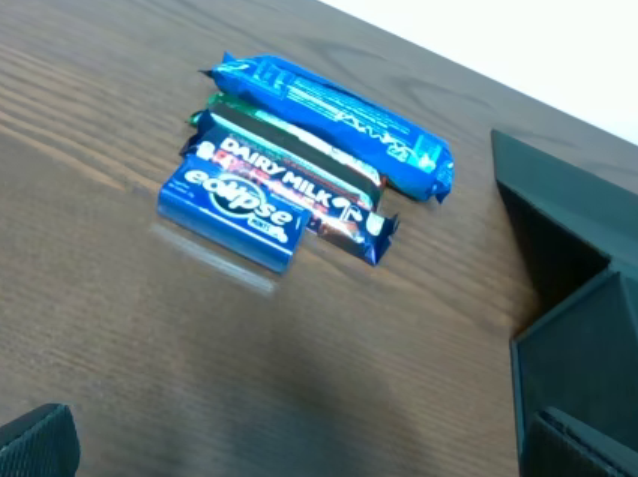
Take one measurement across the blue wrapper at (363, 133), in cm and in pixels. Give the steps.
Real span ~ 18.2 cm
Edges: (224, 56), (451, 182)
Span in pixels = sqrt((451 - 224)**2 + (182 - 56)**2) = 260 px
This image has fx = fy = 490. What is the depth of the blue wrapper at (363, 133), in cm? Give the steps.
Depth = focal length * real span / span in pixels = 490 * 18.2 / 260 = 34.3 cm
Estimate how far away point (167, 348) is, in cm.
22.6
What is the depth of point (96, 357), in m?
0.21
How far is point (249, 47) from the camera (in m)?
0.41
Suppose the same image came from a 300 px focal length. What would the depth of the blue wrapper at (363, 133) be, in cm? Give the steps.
Depth = focal length * real span / span in pixels = 300 * 18.2 / 260 = 21.0 cm
